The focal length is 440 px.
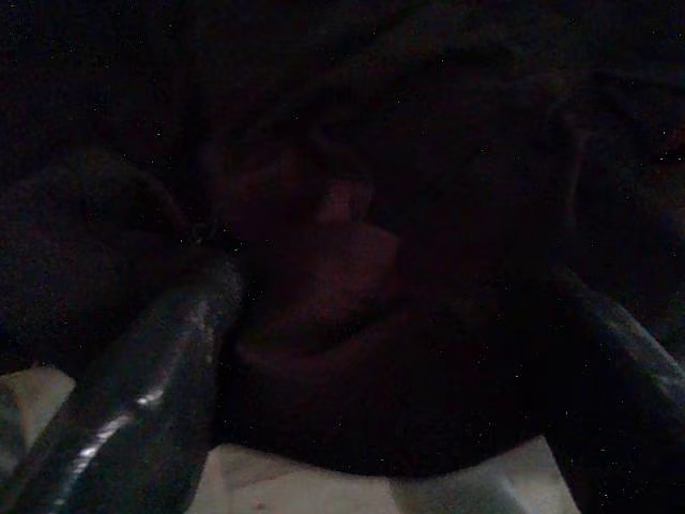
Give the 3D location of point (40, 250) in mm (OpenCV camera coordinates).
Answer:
(-68, -1, 96)

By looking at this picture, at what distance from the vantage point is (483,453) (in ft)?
0.266

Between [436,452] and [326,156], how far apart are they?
89 mm

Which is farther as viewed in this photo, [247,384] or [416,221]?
[416,221]

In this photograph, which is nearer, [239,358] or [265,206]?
[239,358]

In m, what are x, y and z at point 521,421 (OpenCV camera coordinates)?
(0.034, 0.033, 0.085)

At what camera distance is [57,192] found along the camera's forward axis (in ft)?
0.340

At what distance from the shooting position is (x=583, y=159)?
124 mm

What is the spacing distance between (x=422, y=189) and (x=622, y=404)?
0.082m

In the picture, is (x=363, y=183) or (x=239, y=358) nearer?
(x=239, y=358)

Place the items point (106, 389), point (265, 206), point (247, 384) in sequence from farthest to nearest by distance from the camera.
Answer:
point (265, 206), point (247, 384), point (106, 389)

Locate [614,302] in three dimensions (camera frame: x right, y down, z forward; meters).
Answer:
(0.045, 0.008, 0.073)

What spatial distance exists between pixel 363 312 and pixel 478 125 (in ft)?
0.245

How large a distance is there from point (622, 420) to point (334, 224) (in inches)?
3.16

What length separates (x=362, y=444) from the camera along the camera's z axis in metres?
0.079

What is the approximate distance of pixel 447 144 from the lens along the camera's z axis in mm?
135

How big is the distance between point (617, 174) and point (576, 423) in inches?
3.10

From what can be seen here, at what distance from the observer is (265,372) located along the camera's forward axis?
82 mm

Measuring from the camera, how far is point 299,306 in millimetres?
97

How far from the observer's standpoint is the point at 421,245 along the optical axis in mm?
120

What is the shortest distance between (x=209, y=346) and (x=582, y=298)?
0.065m

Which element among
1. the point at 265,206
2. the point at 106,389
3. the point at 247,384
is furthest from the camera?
the point at 265,206

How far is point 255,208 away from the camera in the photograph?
0.402ft
